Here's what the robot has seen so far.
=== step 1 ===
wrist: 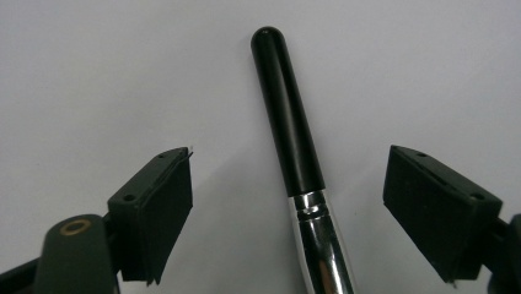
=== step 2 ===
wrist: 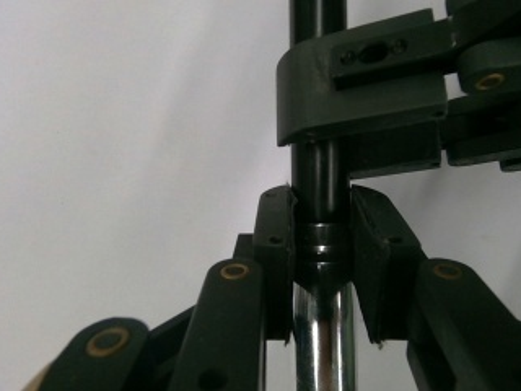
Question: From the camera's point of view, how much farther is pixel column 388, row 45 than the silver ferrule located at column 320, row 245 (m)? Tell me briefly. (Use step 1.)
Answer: 0.028 m, approximately.

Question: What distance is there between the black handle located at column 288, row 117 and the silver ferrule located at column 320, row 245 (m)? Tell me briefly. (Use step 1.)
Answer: approx 0.054 m

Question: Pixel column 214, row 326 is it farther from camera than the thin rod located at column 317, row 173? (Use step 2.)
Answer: Nope.

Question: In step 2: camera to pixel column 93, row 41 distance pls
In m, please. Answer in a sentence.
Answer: The camera is 0.200 m from pixel column 93, row 41.

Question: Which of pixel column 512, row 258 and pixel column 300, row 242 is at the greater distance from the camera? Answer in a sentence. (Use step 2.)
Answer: Pixel column 512, row 258 is the farther one.

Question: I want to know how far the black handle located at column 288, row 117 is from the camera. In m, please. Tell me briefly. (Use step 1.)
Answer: Depth: 0.116 m.

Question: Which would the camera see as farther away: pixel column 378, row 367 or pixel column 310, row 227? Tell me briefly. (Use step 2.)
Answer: Looks like pixel column 378, row 367.

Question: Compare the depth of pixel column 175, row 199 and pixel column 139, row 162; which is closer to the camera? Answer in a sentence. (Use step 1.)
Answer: Pixel column 175, row 199 is closest.

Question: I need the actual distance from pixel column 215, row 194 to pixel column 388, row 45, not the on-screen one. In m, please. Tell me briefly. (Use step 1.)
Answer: ~0.113 m

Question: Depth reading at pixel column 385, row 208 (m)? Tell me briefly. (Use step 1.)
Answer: 0.121 m, roughly.

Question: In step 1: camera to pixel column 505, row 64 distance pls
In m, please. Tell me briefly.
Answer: About 0.126 m.

